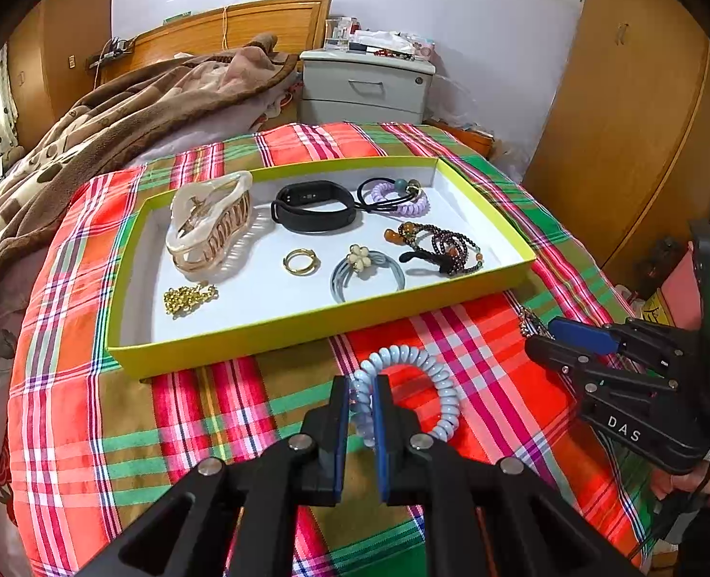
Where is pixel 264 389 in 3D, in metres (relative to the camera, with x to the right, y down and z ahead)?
(-0.048, 0.053, 0.144)

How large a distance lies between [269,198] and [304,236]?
5.9cm

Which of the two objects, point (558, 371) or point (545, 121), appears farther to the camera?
point (545, 121)

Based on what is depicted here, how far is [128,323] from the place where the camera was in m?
0.14

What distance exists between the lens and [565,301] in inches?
8.25

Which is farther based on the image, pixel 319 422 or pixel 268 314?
pixel 268 314

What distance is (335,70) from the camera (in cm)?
70.7

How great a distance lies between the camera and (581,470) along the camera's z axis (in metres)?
0.12

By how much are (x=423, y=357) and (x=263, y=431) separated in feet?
0.29

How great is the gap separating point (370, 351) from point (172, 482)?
13.3cm

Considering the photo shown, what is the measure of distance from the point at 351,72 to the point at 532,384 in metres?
0.91

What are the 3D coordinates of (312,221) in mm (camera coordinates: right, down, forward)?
(-31, -50, 211)

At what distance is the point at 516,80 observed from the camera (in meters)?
0.92

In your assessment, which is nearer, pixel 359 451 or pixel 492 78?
pixel 359 451

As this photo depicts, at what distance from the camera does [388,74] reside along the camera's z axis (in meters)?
0.70

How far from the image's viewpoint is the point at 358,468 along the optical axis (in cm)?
12.1

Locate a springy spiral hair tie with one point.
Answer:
(408, 394)

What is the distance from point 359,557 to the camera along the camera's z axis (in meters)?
0.09
